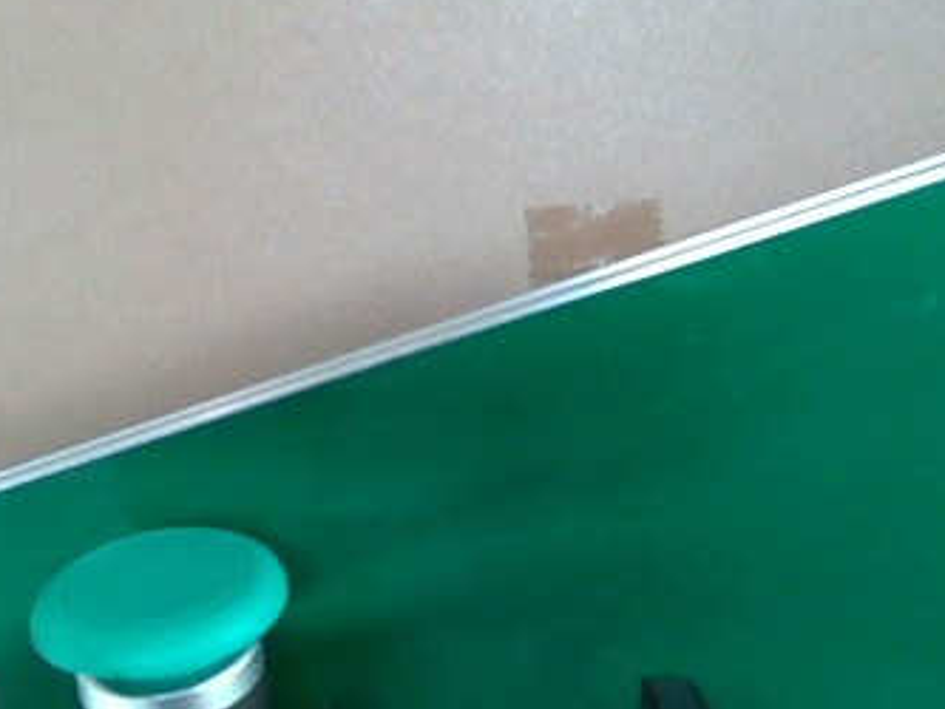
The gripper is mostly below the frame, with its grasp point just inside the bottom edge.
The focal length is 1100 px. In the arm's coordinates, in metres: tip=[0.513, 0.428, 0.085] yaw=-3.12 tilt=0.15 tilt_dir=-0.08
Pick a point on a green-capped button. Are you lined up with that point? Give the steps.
Green-capped button: pixel (154, 611)
Where the gripper would land: (353, 643)
Offset right in the picture ~ -0.026 m
Offset up in the picture ~ 0.014 m
Picture right, in the arm's axes = (cos(yaw), sin(yaw)) = (cos(-3.12), sin(-3.12)) = (-1.000, -0.022)
Picture up, in the arm's axes = (-sin(yaw), cos(yaw)) = (0.022, -1.000)
Move = offset right * picture right + offset up * picture up = -0.026 * (-1.000, -0.022) + 0.014 * (0.022, -1.000) = (0.026, -0.013) m
Target = tip + move = (0.513, 0.428) + (0.026, -0.013) = (0.539, 0.415) m
Distance to move = sqrt(0.026**2 + (-0.013)**2) = 0.029 m
Lined up (within 0.02 m)? 0.029 >= 0.02, so no
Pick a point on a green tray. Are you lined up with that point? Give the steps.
Green tray: pixel (918, 458)
Where the gripper would land: (353, 643)
Offset right in the picture ~ 0.090 m
Offset up in the picture ~ 0.033 m
Picture right, in the arm's axes = (cos(yaw), sin(yaw)) = (cos(-3.12), sin(-3.12)) = (-1.000, -0.022)
Picture up, in the arm's axes = (-sin(yaw), cos(yaw)) = (0.022, -1.000)
Move = offset right * picture right + offset up * picture up = 0.090 * (-1.000, -0.022) + 0.033 * (0.022, -1.000) = (-0.089, -0.035) m
Target = tip + move = (0.513, 0.428) + (-0.089, -0.035) = (0.424, 0.393) m
Distance to move = sqrt((-0.089)**2 + (-0.035)**2) = 0.096 m
Lined up (within 0.02 m)? 0.096 >= 0.02, so no
